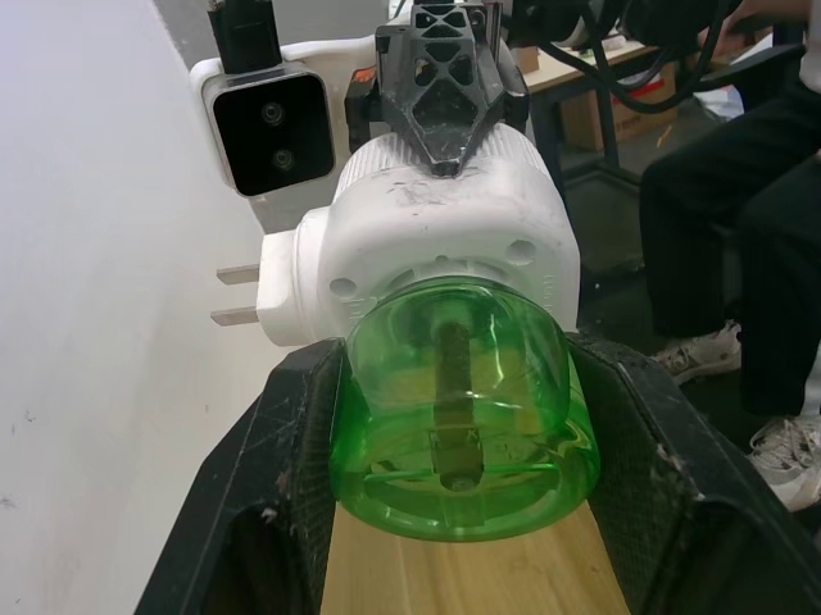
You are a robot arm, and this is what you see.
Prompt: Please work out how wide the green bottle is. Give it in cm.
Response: ~4.0 centimetres

